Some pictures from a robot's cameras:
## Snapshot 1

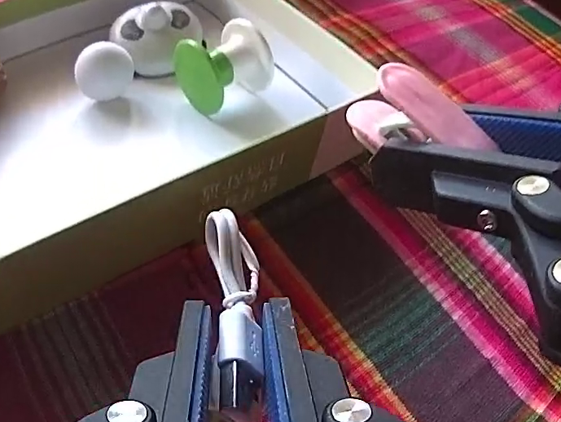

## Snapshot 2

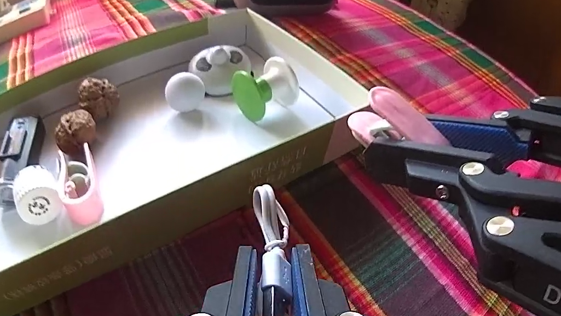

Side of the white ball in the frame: left.
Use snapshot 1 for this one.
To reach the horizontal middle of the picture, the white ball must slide right.
